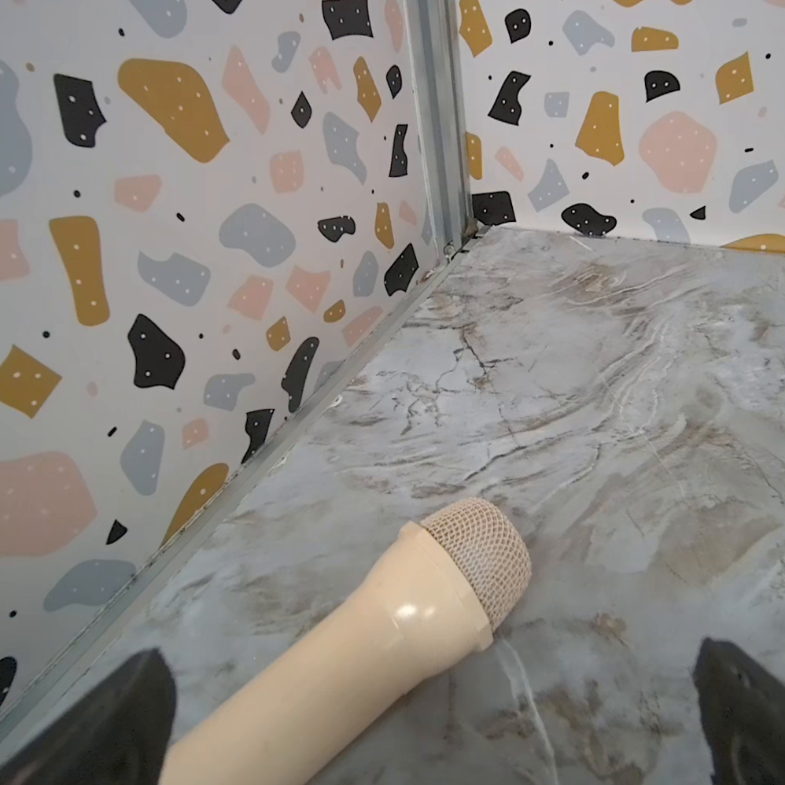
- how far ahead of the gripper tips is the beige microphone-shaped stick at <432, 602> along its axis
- 6.1cm.
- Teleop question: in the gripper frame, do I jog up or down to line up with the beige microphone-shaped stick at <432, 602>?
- Down.
